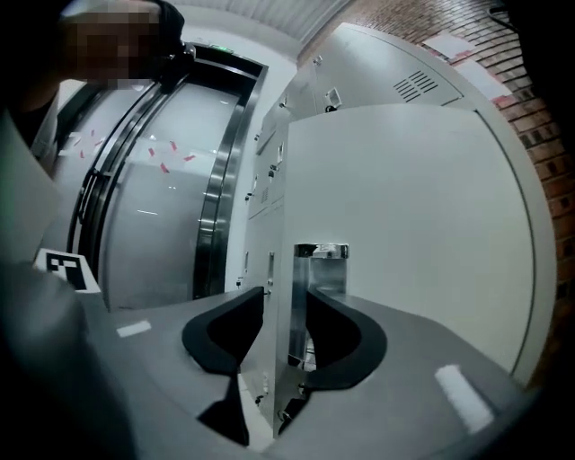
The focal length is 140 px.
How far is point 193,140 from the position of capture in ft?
2.812

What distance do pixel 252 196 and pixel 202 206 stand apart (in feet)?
1.245

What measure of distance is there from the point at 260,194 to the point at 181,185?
62.3 cm

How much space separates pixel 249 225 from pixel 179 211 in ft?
1.697

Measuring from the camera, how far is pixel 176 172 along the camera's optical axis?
767 mm

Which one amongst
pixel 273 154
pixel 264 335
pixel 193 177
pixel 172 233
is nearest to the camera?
pixel 264 335

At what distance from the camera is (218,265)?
2.151 feet

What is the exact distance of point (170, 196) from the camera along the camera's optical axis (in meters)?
0.729

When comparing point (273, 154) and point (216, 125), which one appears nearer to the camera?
point (273, 154)

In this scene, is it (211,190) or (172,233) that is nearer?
(172,233)

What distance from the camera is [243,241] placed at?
29.02 inches

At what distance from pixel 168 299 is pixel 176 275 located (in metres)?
0.169

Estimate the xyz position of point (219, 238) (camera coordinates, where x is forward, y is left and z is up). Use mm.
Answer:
(687, 367, -57)

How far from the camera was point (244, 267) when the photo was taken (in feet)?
2.173

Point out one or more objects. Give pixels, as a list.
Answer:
- chromed latch plate (321,269)

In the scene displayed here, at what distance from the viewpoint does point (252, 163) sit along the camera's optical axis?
2.808 ft

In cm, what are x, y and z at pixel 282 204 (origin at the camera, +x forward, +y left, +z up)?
(44.5, 1.7, 7.8)

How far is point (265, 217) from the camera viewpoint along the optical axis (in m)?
0.546
